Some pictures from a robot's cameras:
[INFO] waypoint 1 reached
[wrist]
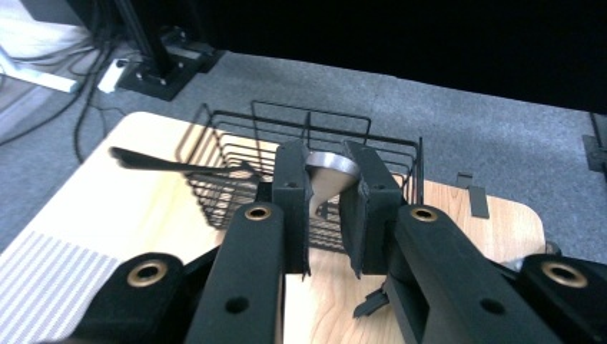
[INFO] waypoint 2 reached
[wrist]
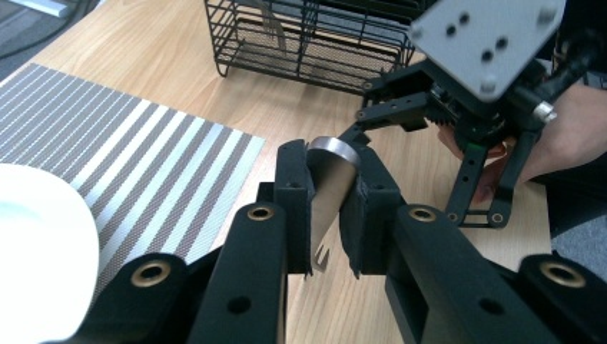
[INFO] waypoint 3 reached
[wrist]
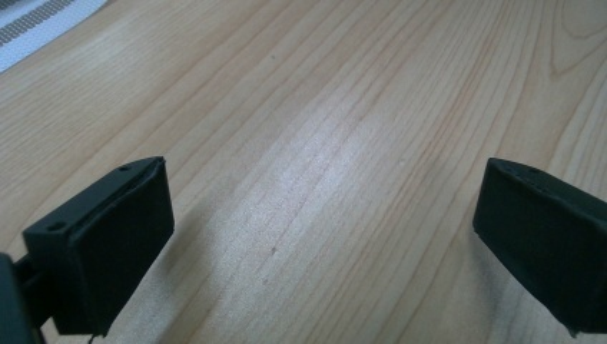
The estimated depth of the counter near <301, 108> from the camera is 12.9 cm.
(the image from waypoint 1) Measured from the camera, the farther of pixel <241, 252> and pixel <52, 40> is pixel <52, 40>.
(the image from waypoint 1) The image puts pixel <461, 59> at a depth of 83.6 cm.
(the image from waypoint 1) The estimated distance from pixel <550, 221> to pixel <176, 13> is 180.1 cm.
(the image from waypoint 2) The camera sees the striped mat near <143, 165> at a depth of 30.5 cm.
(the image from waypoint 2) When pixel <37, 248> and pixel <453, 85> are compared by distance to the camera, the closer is pixel <453, 85>.
